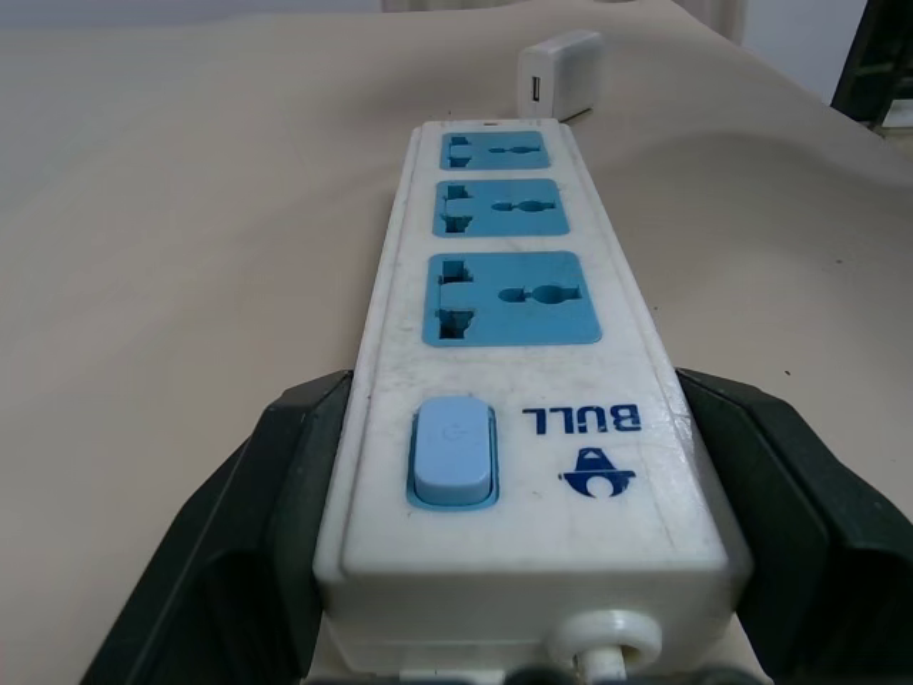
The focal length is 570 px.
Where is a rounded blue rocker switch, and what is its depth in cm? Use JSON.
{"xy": [454, 454], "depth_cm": 7.5}
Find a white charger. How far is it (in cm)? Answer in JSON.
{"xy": [557, 74], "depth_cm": 24.7}
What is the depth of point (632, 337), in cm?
9.8
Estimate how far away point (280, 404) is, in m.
0.078
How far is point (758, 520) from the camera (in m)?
0.067
